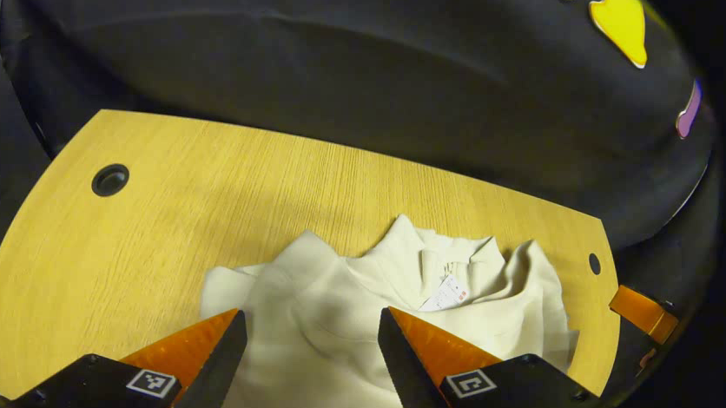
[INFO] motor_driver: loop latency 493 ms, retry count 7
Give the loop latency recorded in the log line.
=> 493 ms
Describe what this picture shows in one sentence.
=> A crumpled cream cloth with a white label lies on a light wooden surface, with black material behind it and the orange and black fingers of a gripper in the foreground.
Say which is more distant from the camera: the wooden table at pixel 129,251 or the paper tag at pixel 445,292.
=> the paper tag
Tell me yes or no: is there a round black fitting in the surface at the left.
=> Yes, there is a round black fitting there.
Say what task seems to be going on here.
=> The gripper seems to be handling a piece of cloth, perhaps to pick it up or fold it.
